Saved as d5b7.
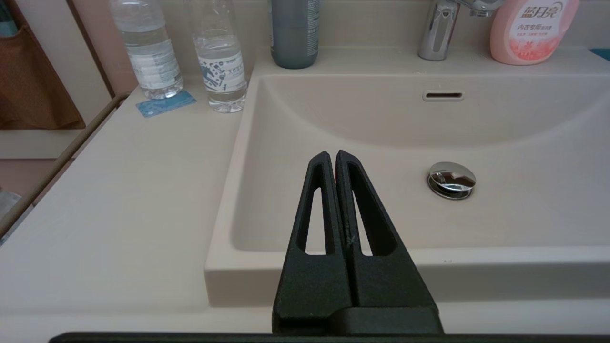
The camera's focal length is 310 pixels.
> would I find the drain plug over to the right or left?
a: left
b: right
b
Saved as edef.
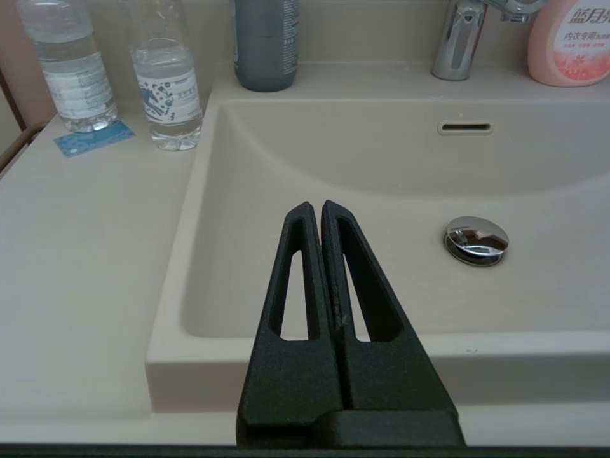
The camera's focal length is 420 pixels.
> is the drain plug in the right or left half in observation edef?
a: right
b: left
a
